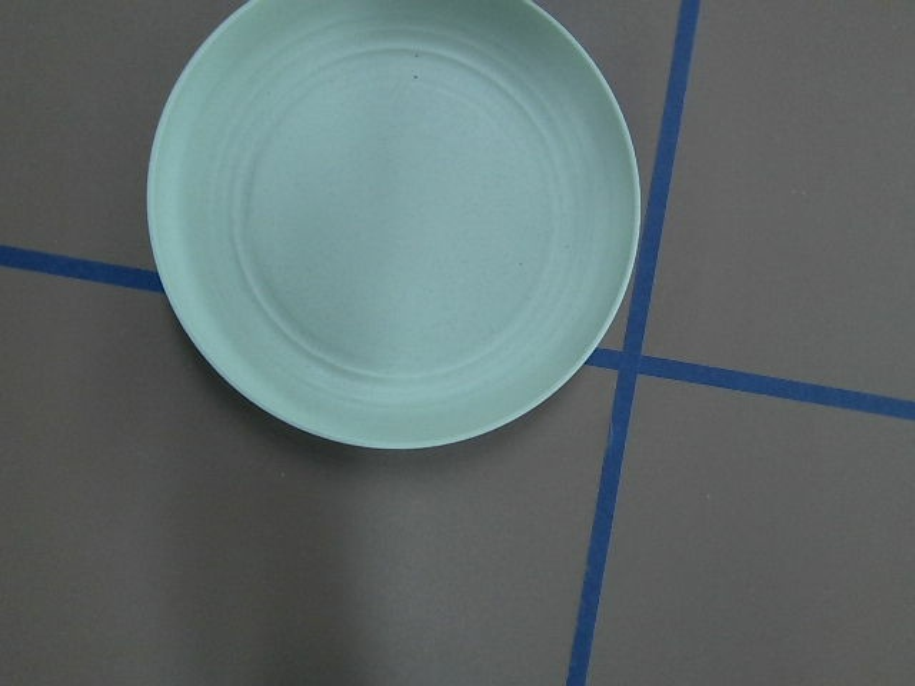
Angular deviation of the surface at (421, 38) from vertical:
79 degrees
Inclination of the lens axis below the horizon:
86 degrees
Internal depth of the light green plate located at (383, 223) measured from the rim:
0.7 inches
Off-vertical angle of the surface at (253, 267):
80 degrees
